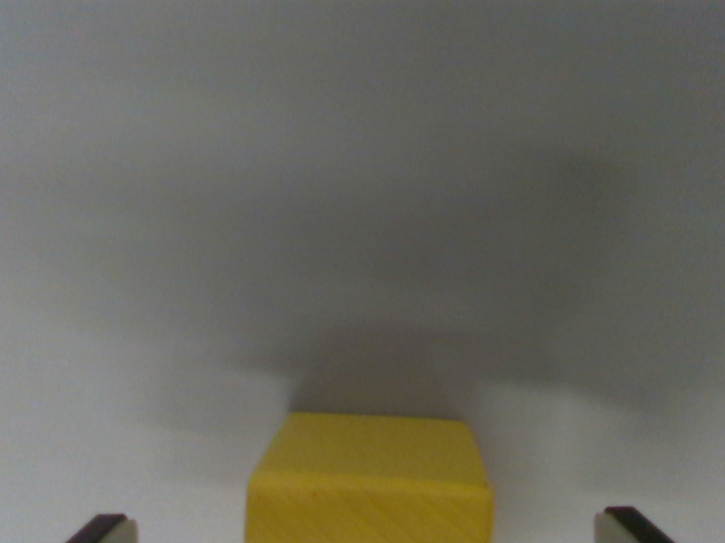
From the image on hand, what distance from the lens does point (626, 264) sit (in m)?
0.157

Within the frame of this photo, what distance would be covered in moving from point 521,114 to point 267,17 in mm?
59

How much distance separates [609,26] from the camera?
15.2cm

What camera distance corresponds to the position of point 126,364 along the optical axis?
6.45 inches

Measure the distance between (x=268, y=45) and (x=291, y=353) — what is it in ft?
0.226

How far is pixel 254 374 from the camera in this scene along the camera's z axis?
16.3 centimetres

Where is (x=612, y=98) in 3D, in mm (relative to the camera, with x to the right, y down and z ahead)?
(54, -38, 154)

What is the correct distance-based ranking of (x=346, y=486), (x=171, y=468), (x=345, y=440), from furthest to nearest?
(x=171, y=468), (x=345, y=440), (x=346, y=486)

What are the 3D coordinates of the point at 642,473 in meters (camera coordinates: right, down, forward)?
(0.064, 0.046, 0.161)

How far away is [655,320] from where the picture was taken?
158mm

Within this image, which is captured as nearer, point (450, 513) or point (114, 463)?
point (450, 513)

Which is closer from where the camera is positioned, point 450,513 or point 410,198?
point 450,513

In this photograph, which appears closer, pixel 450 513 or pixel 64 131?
pixel 450 513

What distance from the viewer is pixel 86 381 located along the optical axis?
16.5 centimetres

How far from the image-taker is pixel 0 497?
16.8 centimetres

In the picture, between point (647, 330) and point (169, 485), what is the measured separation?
11.6 centimetres

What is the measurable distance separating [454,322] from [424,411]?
0.022 meters

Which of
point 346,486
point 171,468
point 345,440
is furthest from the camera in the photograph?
point 171,468

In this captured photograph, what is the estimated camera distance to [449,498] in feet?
0.397

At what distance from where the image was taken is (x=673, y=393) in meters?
0.159

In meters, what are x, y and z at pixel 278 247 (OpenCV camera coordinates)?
(-0.019, -0.006, 0.160)

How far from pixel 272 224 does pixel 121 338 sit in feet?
0.145

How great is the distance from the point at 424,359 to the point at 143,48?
9.4 cm
